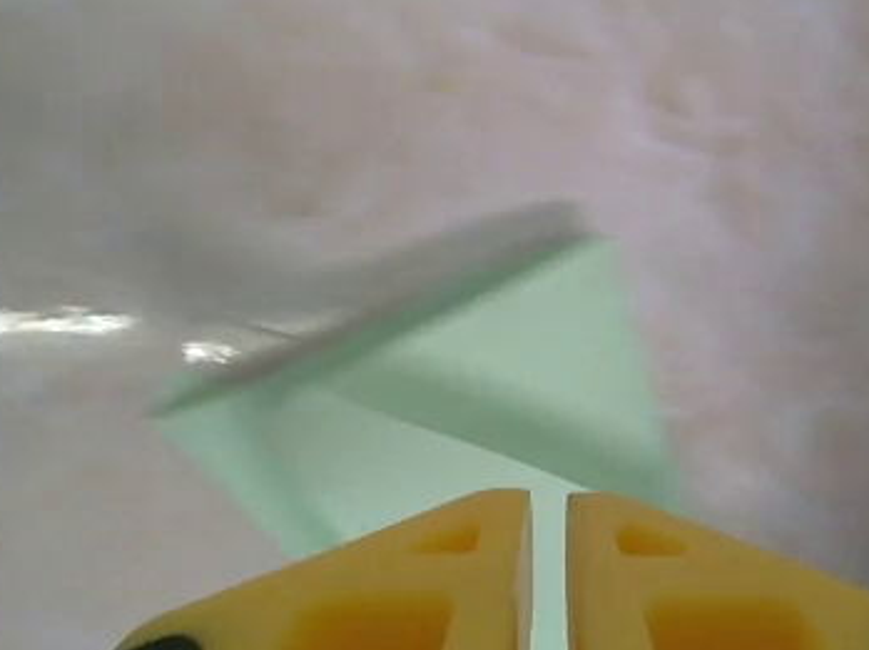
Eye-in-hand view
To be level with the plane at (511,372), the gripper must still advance 0.076 meters.
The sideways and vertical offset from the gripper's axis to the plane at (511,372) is 0.007 meters left and 0.038 meters down.
